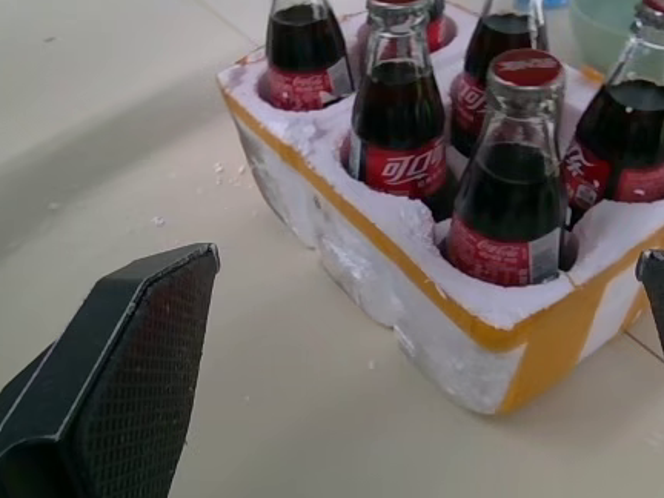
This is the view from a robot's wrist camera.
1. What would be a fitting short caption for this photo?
Drinks in a foam holder
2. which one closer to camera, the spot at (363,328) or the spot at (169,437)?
the spot at (169,437)
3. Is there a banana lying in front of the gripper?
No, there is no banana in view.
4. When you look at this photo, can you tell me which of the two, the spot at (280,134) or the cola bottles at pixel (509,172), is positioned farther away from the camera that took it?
the spot at (280,134)
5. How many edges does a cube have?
Twelve edges
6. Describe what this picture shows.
Glass bottles of dark cola with red labels stand in the holes of a white foam holder edged with yellow tape, on a pale surface, with dark gripper fingers at the edges of the view.
